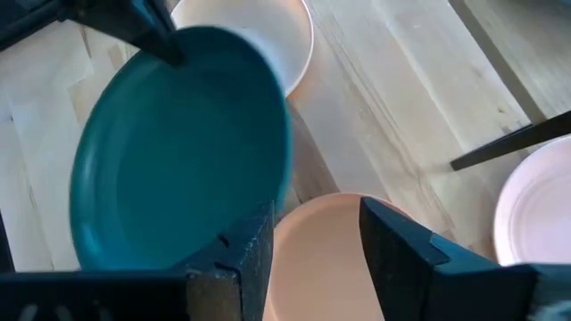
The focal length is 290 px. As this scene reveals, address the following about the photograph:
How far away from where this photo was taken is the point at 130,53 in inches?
14.99

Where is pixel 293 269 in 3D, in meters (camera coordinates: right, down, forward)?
(0.002, 0.116, 0.309)

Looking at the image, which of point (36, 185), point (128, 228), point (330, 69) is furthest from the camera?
point (36, 185)

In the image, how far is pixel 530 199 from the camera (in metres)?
0.284

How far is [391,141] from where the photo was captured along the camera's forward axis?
0.314 meters

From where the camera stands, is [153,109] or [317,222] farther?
[317,222]

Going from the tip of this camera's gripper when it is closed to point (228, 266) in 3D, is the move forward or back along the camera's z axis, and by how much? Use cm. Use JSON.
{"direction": "back", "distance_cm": 5.0}

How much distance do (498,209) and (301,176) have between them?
0.643 feet

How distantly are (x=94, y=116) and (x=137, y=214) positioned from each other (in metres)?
0.091

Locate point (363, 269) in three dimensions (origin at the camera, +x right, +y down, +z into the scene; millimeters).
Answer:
(75, 112, 299)

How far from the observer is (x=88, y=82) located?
384 mm

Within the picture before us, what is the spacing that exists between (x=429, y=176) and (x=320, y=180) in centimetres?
11.4

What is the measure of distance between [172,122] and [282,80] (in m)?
0.156

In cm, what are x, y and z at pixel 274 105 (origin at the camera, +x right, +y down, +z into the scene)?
(-1.1, -3.7, 19.1)

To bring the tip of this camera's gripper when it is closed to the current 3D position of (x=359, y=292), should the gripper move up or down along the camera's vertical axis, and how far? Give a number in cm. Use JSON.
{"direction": "down", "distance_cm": 11.6}

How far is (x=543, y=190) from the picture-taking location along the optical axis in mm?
284

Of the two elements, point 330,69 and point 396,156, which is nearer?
point 396,156

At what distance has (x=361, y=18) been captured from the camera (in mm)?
340

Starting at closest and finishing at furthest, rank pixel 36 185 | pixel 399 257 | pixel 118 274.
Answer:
pixel 118 274, pixel 399 257, pixel 36 185

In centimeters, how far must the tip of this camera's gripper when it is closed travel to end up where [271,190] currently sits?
7.7

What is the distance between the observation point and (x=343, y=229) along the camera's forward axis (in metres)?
0.307

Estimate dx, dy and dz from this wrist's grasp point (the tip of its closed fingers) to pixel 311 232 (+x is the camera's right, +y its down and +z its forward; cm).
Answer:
(1.1, 5.8, 20.2)

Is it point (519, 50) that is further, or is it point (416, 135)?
point (416, 135)

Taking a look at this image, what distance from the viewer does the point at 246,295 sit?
2.51 inches

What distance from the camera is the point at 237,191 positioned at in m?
0.198

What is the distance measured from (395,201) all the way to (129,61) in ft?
0.918

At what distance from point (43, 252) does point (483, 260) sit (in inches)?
18.37
